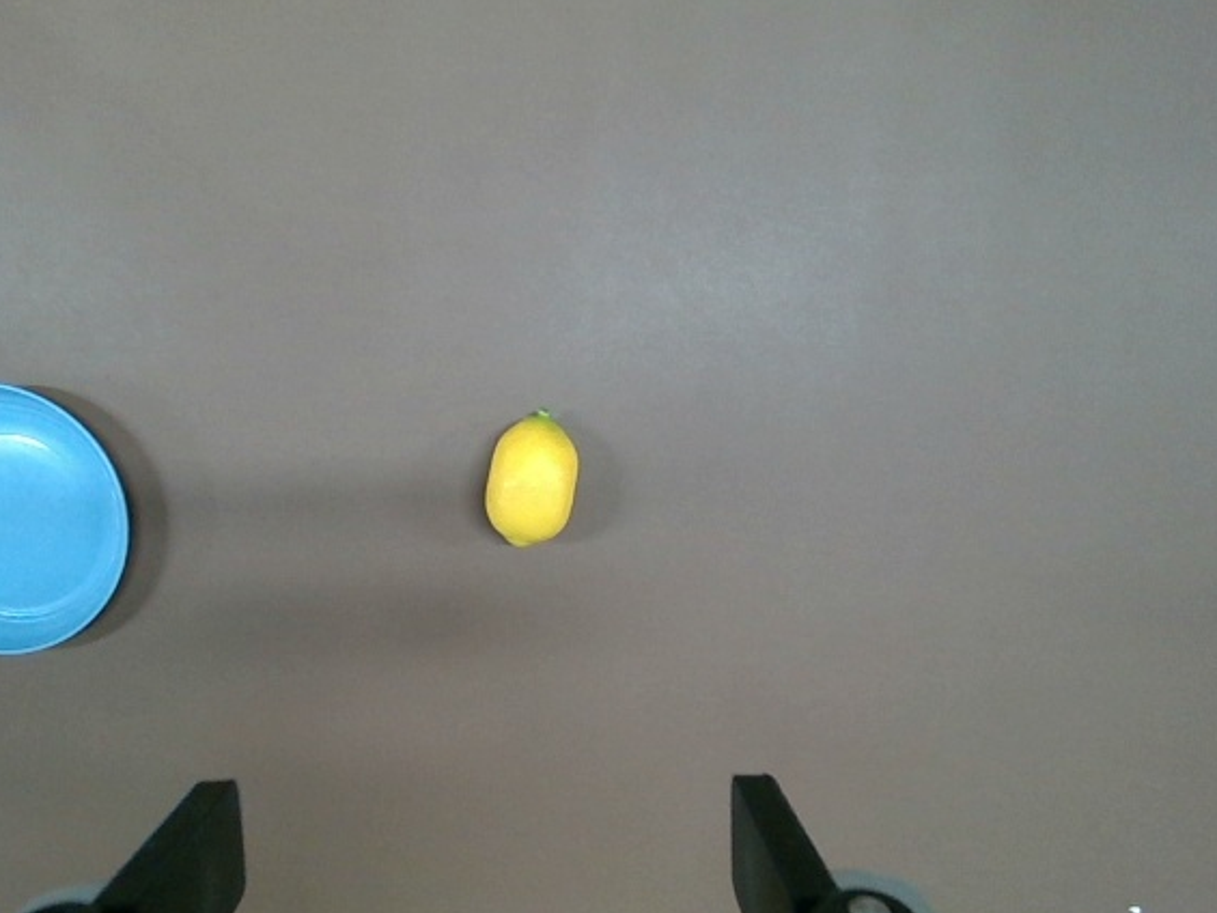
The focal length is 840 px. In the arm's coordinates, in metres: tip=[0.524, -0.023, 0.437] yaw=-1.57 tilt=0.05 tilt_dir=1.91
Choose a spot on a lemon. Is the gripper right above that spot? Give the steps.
Lemon: pixel (530, 483)
Going straight down, the gripper lands at: (551, 499)
Error right in the picture ≈ -0.013 m
Error up in the picture ≈ 0.010 m
Picture right, in the arm's axes = (cos(yaw), sin(yaw)) = (cos(-1.57), sin(-1.57)) = (0.001, -1.000)
Picture up, in the arm's axes = (-sin(yaw), cos(yaw)) = (1.000, 0.001)
Move = error right · picture right + error up · picture up = -0.013 · (0.001, -1.000) + 0.010 · (1.000, 0.001) = (0.010, 0.013) m
New position = tip + move = (0.524, -0.023) + (0.010, 0.013) = (0.534, -0.010) m
Distance to move = √(0.010² + 0.013²) = 0.016 m
Lined up (within 0.02 m)? 0.016 < 0.02, so yes
